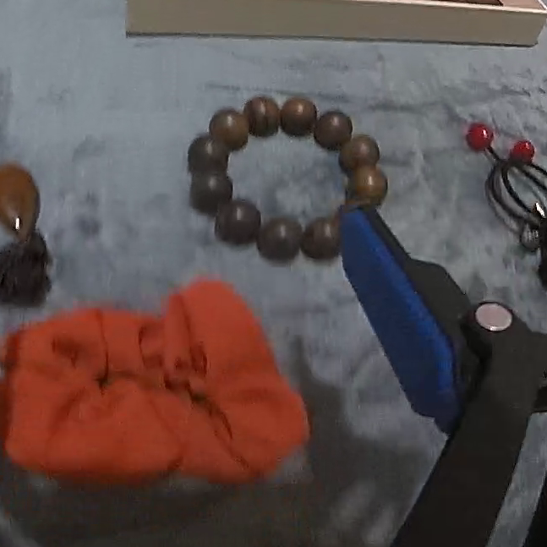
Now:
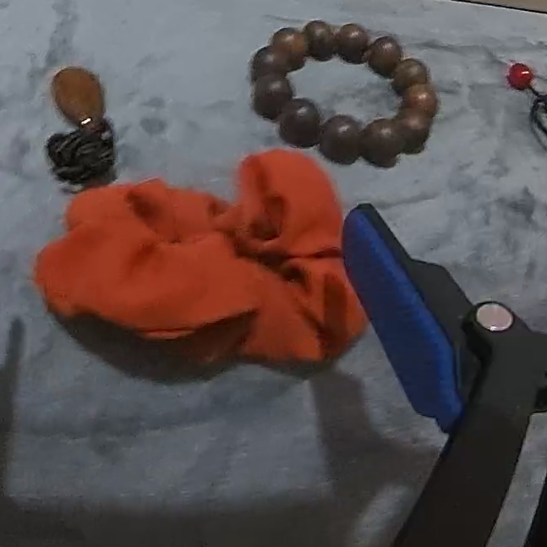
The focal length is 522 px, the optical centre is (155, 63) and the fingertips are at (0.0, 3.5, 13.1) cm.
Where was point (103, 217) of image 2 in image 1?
[32, 361]
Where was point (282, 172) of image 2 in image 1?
[207, 312]
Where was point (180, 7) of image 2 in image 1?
[118, 78]
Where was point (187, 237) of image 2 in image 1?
[114, 382]
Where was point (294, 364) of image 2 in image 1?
[227, 482]
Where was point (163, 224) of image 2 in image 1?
[93, 362]
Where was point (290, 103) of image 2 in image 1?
[227, 204]
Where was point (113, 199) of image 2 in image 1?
[43, 338]
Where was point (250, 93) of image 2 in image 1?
[188, 184]
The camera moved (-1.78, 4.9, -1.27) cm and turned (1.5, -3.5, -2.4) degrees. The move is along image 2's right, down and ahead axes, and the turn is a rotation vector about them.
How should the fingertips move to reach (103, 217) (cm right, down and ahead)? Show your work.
Same point in image 1: (32, 361)
Lens distortion: too large to triangulate
Estimated depth ≈ 14.8 cm
Right of the camera = (x - centre x) × depth / focal length = (103 - 155) × 14.8 / 522 = -1.5 cm
Down from the camera = (y - centre y) × depth / focal length = (217 - 63) × 14.8 / 522 = 4.4 cm
Offset = (right, down, depth) - fingertips = (-1.5, 4.4, 14.8) - (0.0, 3.5, 13.1) = (-1.5, 0.9, 1.7) cm
Is that point where the fingertips would close? maybe
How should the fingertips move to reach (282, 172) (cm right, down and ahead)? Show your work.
Same point in image 1: (207, 312)
Lens distortion: too large to triangulate
Estimated depth ≈ 15.7 cm
Right of the camera ≈ 4.0 cm
Down from the camera ≈ 3.4 cm
Offset = (right, down, depth) - fingertips = (4.0, 3.4, 15.7) - (0.0, 3.5, 13.1) = (4.0, -0.1, 2.6) cm
Is that point where the fingertips would close? no
